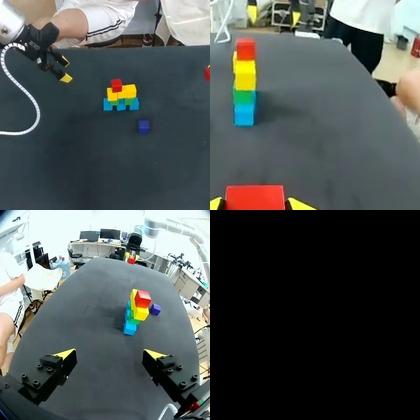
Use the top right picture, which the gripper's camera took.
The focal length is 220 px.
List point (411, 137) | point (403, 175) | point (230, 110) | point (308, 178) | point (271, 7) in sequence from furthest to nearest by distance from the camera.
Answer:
point (271, 7) > point (411, 137) > point (230, 110) > point (403, 175) > point (308, 178)

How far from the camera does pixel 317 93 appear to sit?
47.2 cm

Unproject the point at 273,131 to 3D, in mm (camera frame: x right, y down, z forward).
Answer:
(-66, 42, 339)

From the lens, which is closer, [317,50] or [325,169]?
[325,169]

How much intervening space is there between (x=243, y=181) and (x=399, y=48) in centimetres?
489.6

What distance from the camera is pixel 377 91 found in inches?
21.06

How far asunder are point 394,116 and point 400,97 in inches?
18.48

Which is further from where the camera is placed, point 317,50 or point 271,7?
point 271,7

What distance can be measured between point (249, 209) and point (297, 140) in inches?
9.40

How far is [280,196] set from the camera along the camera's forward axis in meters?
0.106

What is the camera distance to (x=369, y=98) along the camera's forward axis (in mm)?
496

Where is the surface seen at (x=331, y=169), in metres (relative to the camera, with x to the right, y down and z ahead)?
(0.024, 0.088, 0.292)

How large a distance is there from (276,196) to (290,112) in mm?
290

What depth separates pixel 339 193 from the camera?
0.261 m

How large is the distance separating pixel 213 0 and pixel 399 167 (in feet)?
8.538

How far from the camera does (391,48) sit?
4314 millimetres

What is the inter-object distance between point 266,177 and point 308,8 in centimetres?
263.6

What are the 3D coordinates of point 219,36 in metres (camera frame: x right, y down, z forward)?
(-0.344, -0.266, 0.736)

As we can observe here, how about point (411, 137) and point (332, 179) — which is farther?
point (411, 137)

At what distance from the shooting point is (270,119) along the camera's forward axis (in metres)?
0.362

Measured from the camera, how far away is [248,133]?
1.061 feet

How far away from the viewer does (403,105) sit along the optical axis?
887 mm

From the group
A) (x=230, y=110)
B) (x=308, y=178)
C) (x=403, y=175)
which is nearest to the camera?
(x=308, y=178)
